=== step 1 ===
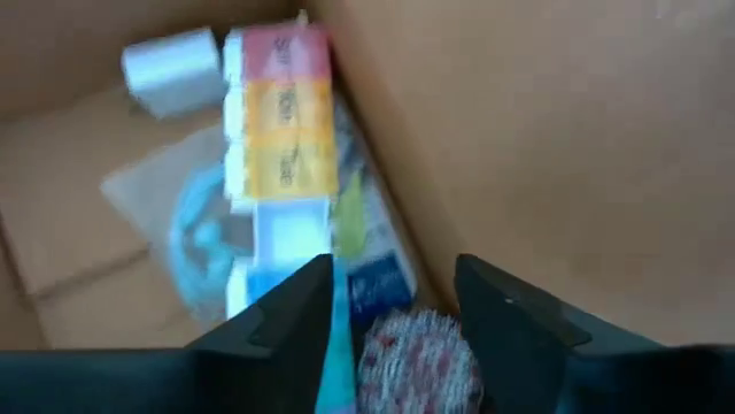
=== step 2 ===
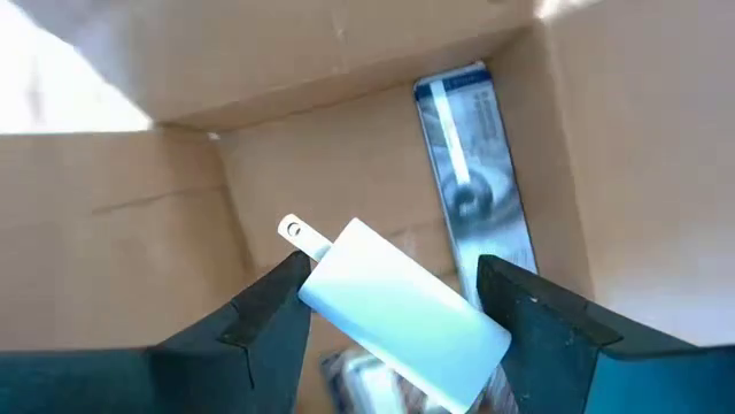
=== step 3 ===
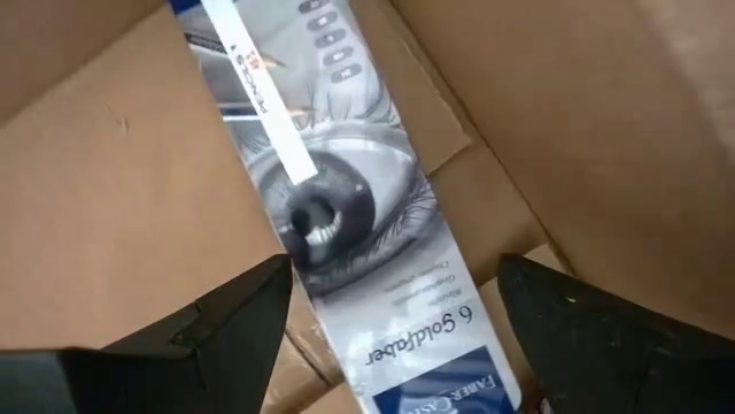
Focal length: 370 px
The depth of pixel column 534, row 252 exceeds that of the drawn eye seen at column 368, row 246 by three centimetres.
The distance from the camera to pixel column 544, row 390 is nine centimetres.
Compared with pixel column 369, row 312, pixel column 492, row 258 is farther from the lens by three centimetres.
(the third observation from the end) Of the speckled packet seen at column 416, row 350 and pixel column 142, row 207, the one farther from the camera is pixel column 142, row 207.
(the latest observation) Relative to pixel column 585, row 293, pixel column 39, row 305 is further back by eight centimetres.
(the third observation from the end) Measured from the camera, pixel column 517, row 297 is eight centimetres away.
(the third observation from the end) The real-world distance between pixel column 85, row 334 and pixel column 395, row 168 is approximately twenty centimetres.
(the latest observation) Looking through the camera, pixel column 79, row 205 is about fifteen centimetres away.
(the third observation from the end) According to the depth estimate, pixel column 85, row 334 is twenty-two centimetres from the camera.
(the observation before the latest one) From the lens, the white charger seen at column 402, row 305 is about nine centimetres away.
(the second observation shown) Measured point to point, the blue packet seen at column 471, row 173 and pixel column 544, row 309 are twenty-one centimetres apart.
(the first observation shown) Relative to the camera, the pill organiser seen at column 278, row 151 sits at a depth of nineteen centimetres.
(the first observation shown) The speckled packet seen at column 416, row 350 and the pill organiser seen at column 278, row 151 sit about twelve centimetres from each other.
